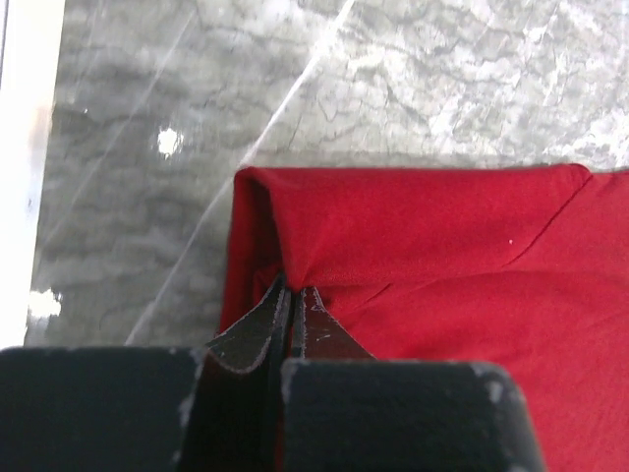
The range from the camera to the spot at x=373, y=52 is 161 mm.
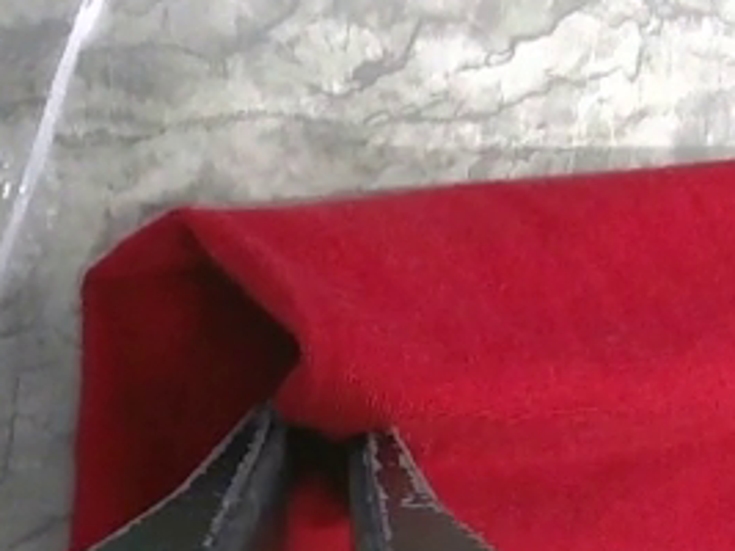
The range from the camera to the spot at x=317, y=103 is 181 mm.
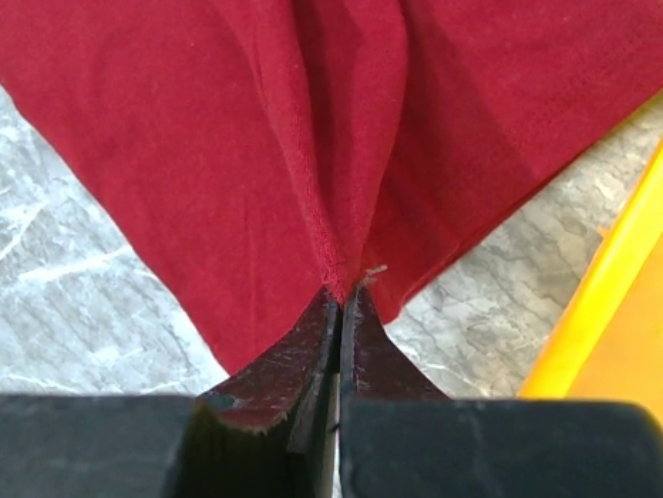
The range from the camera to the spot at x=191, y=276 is 289 mm.
